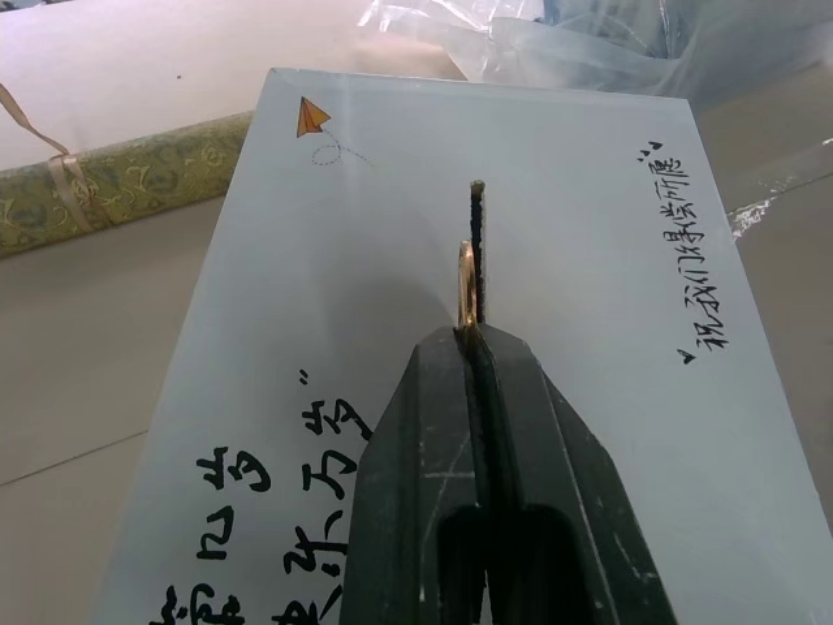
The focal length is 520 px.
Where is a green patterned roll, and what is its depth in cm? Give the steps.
Position in the image: (119, 195)
Endpoints: (115, 144), (133, 219)
Span in the image = √((133 - 115)² + (219 - 144)²) = 77 px
True span ≈ 4.2 cm
Depth = focal length · true span / span in the image = 520 · 4.2 / 77 = 28.4 cm
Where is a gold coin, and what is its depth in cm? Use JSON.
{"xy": [465, 279], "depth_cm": 11.1}
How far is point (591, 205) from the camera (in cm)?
14.4
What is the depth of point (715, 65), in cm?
30.5
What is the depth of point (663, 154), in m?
0.155
